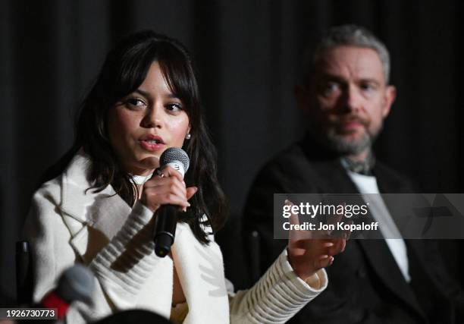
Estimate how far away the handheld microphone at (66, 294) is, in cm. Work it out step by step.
Opposite edges: (92, 272), (57, 316)
True span across the view ≈ 7.3 cm
Apparent span = √((92 - 57)² + (316 - 272)²) = 56 px
Focal length ≈ 2410 px
Distance from the camera = focal length × true span / apparent span = 2410 × 7.3 / 56 = 314.2 cm
